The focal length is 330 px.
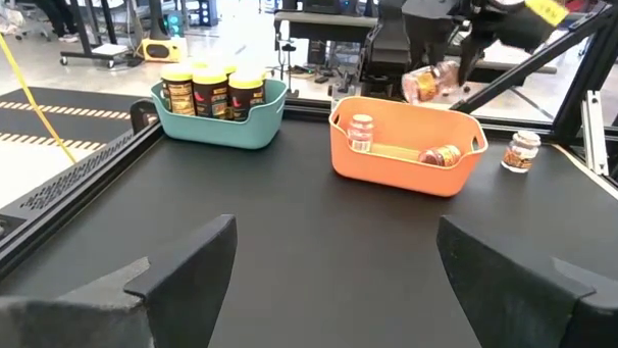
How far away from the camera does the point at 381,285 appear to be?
32.0cm

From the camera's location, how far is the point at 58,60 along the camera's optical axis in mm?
3757

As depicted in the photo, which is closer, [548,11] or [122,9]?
[548,11]

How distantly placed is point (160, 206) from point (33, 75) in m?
4.047

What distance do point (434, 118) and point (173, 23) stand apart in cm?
417.0

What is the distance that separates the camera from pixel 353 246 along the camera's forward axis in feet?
1.192

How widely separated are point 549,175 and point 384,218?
12.61 inches

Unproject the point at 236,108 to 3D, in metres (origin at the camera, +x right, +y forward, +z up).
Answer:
(-0.113, 0.511, 0.101)

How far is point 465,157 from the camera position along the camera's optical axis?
0.411 metres

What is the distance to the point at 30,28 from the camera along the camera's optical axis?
425.0 centimetres

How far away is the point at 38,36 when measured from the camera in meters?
4.607

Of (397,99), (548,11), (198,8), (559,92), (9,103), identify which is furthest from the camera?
(198,8)

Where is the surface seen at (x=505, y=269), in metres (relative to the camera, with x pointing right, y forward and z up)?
(0.043, 0.072, -0.021)

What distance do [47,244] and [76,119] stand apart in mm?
2666

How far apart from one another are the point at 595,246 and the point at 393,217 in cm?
23.7

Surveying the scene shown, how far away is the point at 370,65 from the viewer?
1.917 feet

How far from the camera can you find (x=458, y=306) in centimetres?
30.2

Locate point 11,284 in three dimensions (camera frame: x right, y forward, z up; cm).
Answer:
(-26.7, 29.1, -9.9)

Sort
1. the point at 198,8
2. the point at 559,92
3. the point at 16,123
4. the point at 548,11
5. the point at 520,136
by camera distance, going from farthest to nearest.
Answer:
the point at 198,8, the point at 559,92, the point at 16,123, the point at 520,136, the point at 548,11

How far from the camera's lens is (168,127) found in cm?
53.0

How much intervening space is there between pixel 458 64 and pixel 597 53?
14.08 inches

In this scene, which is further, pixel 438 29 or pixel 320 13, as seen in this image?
pixel 320 13
